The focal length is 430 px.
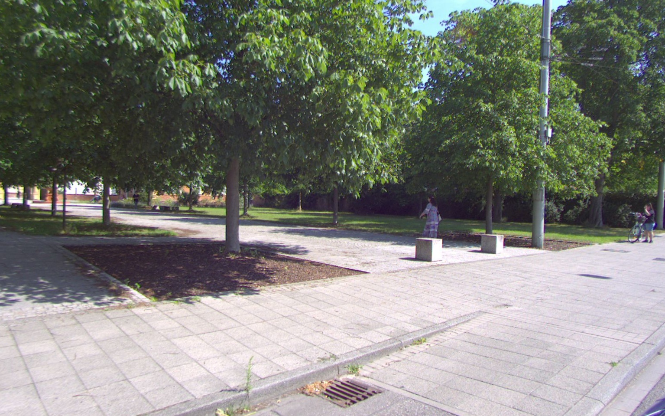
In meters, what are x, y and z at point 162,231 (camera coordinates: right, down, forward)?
(-5.81, 0.77, 14.26)

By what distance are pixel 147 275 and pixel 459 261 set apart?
6.85m

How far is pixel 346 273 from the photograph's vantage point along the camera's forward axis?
25.2 feet

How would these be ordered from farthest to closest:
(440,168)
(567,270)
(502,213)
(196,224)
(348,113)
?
(502,213)
(196,224)
(440,168)
(567,270)
(348,113)

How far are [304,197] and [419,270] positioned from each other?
4272 cm

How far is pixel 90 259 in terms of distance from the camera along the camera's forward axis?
7730mm

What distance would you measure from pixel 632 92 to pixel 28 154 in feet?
92.8

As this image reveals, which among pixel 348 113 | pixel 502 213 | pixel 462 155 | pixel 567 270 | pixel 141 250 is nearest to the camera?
pixel 348 113

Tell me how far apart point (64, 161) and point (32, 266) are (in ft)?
5.90

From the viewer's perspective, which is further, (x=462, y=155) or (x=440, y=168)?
(x=440, y=168)

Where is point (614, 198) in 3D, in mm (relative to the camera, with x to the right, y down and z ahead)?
(18423, -637, 29813)

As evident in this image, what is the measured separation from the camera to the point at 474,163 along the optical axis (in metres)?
14.3

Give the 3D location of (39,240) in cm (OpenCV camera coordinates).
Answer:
(-652, 70, 910)

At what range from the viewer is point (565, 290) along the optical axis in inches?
298

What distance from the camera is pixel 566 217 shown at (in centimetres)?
3242

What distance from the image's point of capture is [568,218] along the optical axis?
30696mm

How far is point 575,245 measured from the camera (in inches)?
627

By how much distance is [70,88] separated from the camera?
5.45 m

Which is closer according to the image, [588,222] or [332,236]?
[332,236]

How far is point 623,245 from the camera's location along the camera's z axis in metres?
16.2

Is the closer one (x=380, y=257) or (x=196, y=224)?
(x=380, y=257)

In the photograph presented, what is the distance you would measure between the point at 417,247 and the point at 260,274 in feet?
13.5

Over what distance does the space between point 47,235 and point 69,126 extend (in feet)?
11.9
